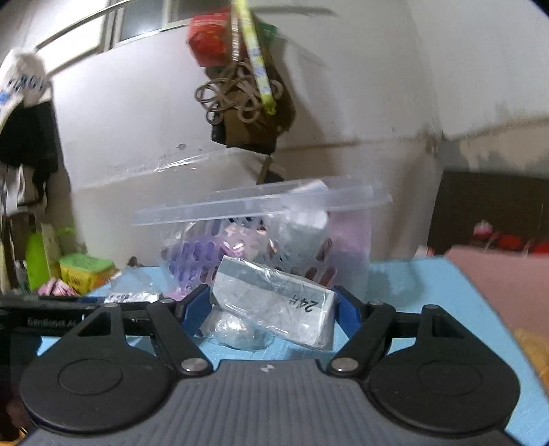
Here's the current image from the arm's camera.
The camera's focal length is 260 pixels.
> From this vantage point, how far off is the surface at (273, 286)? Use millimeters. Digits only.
130
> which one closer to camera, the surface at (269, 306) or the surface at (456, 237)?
surface at (269, 306)
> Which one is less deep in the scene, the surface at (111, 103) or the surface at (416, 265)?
surface at (416, 265)
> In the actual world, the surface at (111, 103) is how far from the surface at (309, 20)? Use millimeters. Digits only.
988
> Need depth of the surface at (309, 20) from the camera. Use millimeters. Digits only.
879
